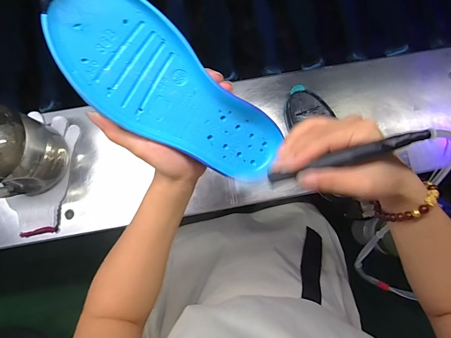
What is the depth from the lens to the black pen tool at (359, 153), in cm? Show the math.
Edge pixels: (269, 179), (431, 135)
Real size across the view ≈ 13.7 cm
Apparent size = √((431 − 269)² + (179 − 135)²) = 168 px
Focal length ≈ 300 px
Distance = focal length × real size / apparent size = 300 × 13.7 / 168 = 24.5 cm
